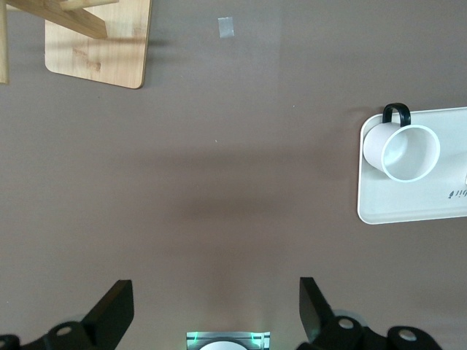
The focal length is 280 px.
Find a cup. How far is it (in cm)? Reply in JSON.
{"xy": [403, 151], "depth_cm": 53.4}
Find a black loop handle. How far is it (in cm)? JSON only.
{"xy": [403, 109], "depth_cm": 45.0}
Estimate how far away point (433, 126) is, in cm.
52.2
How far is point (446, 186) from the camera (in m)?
0.56
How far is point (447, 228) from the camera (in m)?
0.58
